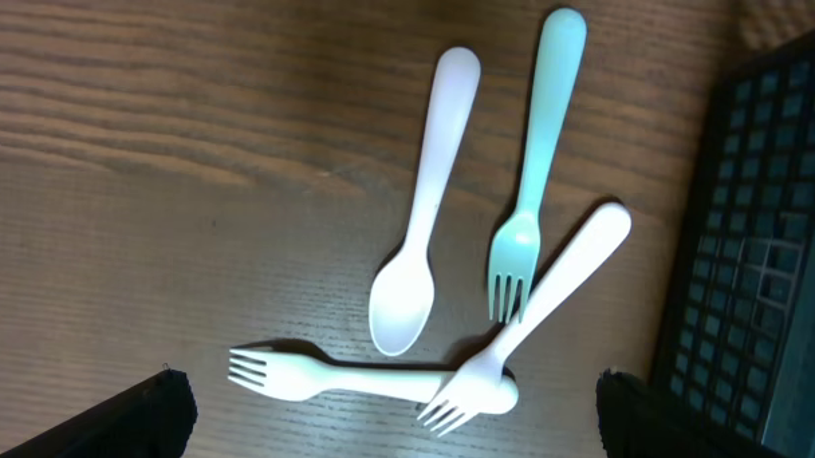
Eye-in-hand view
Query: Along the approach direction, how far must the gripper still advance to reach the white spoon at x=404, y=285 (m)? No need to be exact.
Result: Approx. 0.12 metres.
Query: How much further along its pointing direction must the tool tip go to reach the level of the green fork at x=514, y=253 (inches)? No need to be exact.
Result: Approx. 5 inches.
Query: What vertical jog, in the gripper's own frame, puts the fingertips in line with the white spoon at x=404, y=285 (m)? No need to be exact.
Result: 0.05 metres down.
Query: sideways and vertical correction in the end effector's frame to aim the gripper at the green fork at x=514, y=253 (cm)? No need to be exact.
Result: 7 centimetres to the right, then 3 centimetres down.
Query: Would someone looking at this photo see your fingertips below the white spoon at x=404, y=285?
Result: Yes.
